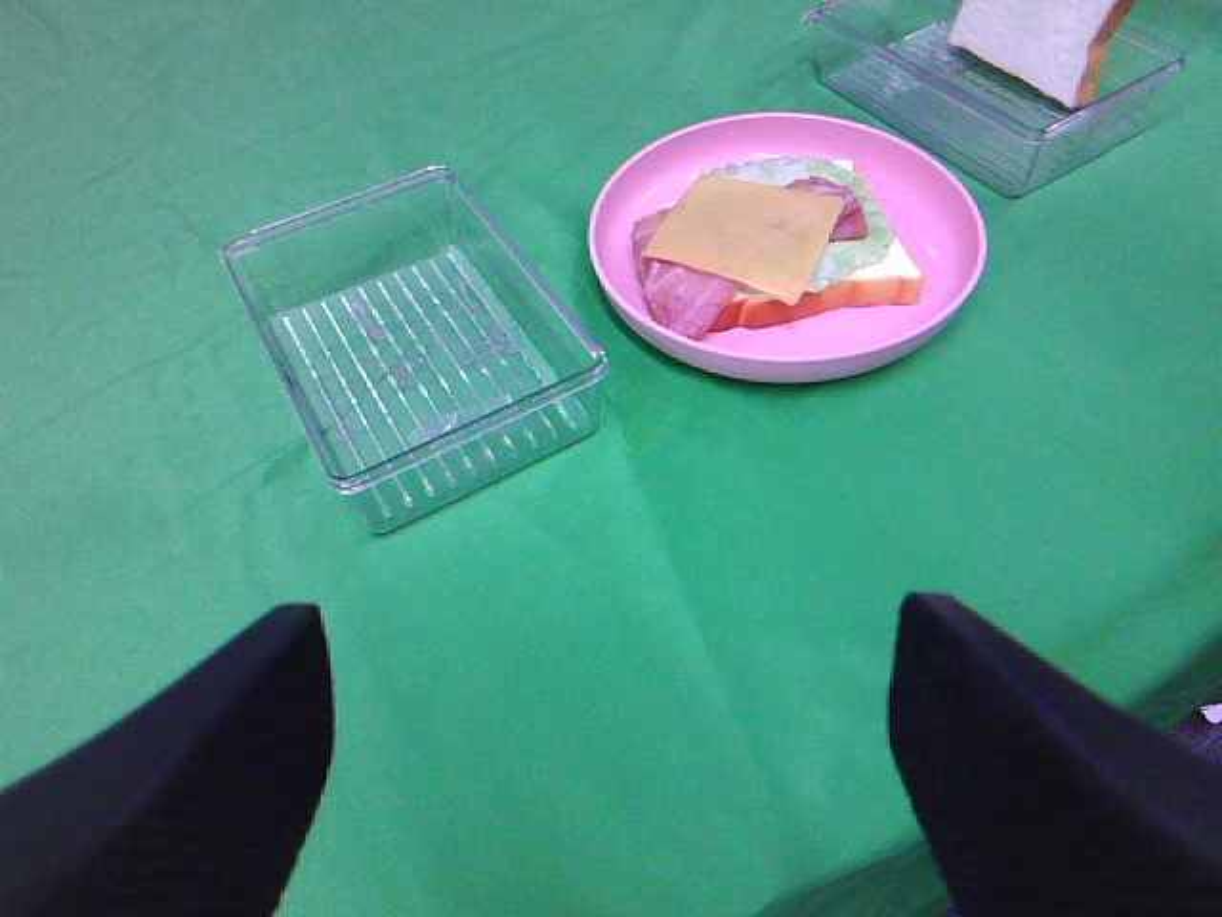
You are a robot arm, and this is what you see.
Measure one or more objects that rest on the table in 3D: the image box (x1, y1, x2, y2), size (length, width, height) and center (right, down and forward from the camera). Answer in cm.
- clear plastic container: [221, 166, 605, 533], [19.0, 13.4, 4.9], [-10.0, -6.2, 47.8] cm

